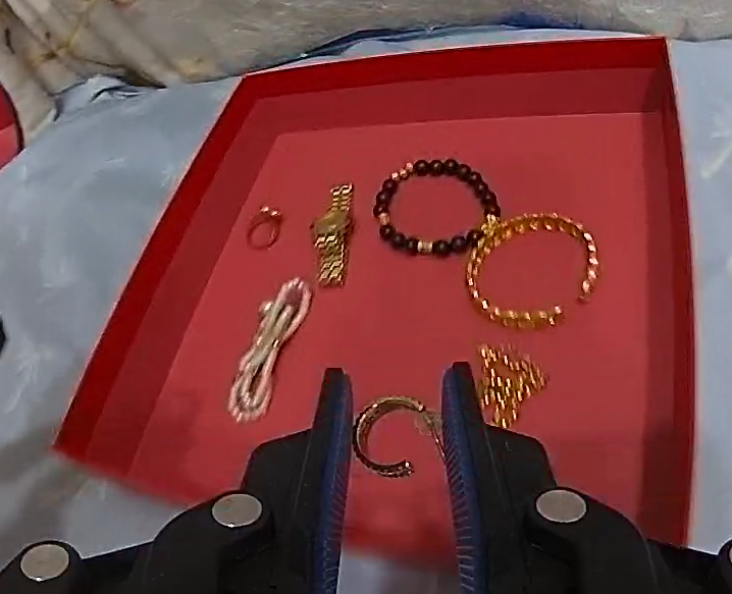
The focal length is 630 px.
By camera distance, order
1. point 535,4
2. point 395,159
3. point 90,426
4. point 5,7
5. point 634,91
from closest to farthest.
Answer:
point 90,426, point 634,91, point 395,159, point 535,4, point 5,7

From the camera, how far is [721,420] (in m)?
0.214

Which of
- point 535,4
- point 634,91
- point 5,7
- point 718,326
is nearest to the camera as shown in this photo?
point 718,326

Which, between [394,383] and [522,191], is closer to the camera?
[394,383]

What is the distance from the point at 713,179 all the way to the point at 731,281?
5.7 cm

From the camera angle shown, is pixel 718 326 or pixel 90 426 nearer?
pixel 718 326

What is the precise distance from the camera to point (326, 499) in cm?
8.4

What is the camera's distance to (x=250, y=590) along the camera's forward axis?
69 millimetres

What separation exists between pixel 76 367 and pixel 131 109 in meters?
0.251

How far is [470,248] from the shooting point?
29.2cm

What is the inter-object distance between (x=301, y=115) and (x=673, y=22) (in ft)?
0.804

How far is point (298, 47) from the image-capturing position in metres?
0.474

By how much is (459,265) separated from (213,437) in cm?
13.9

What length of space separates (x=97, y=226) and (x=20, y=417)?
0.493 ft

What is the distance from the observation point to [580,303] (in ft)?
0.842

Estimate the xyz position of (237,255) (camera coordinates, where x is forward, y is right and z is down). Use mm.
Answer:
(339, -70, -22)

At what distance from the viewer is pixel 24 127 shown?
51.3 centimetres

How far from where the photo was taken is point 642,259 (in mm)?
257

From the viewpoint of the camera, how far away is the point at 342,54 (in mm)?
442

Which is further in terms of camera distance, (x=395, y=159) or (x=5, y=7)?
(x=5, y=7)

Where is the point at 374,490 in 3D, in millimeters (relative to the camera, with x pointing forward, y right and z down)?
(244, 3, 77)

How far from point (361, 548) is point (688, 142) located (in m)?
0.245

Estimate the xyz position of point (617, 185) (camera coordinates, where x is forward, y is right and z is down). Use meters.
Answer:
(0.281, 0.120, -0.052)
